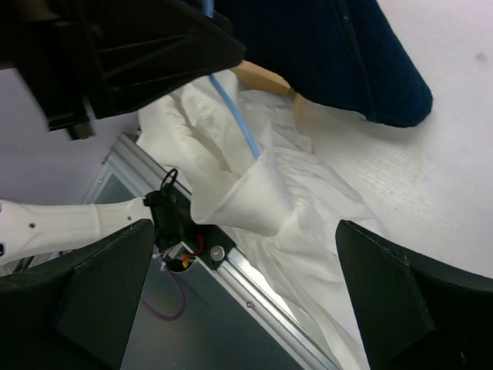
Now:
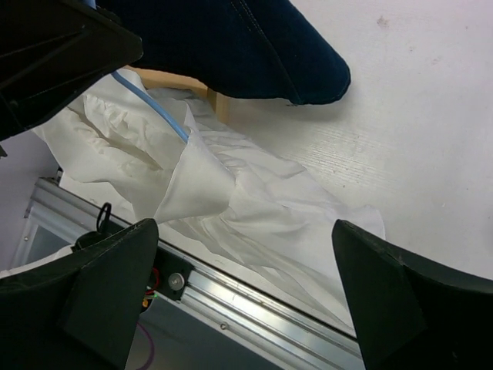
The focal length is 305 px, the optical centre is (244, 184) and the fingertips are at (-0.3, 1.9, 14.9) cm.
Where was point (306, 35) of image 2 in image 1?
[398, 64]
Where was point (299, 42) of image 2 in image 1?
[390, 68]
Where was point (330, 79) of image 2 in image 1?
[410, 106]
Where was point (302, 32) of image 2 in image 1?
[395, 61]
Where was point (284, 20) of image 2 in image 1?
[382, 47]
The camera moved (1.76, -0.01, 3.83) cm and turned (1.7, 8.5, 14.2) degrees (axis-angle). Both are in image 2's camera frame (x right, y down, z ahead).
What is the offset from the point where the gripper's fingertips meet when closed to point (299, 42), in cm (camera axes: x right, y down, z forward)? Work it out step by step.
Match in image 1: (390, 68)
Lens distortion: small
With the camera's turn undone = (390, 68) rotated by (-1.7, -8.5, -14.2) degrees = (308, 59)
Shift in y = 59 − 42 = 17 px
Pixels from centre = 59 − 184 = -125 px
Depth = (focal length × move down − pixels from centre × move ahead) ÷ shift = (305 × (-0.01) − (-125) × 3.83) ÷ 17 = (-3.05 − (-478.75)) ÷ 17 = 475.7 ÷ 17 = 28.0 cm
Right of the camera ≈ 5.0 cm
Down from the camera ≈ -13.2 cm
Offset = (right, down, depth) − fingertips = (5.0, -13.2, 28.0) − (-0.3, 1.9, 14.9) = (5.3, -15.1, 13.1) cm
If I closed now, would that point be between the fingertips? no
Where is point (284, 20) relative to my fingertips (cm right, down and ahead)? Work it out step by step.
Match in image 1: (382, 47)
Lens distortion: small
With the camera's turn undone = (382, 47) rotated by (-1.7, -8.5, -14.2) degrees = (296, 41)
Shift in y = 41 − 20 = 21 px
Pixels from centre = 41 − 184 = -143 px
Depth = (focal length × move down − pixels from centre × move ahead) ÷ shift = (305 × (-0.01) − (-143) × 3.83) ÷ 21 = (-3.05 − (-547.69)) ÷ 21 = 544.64 ÷ 21 = 25.9 cm
Right of the camera = (x − centre x) × depth ÷ focal length = (284 − 244) × 25.9 ÷ 305 = 3.4 cm
Down from the camera = (y − centre y) × depth ÷ focal length = (20 − 184) × 25.9 ÷ 305 = -13.9 cm
Offset = (right, down, depth) − fingertips = (3.4, -13.9, 25.9) − (-0.3, 1.9, 14.9) = (3.7, -15.8, 11.0) cm
If I closed now, would that point be between the fingertips? no
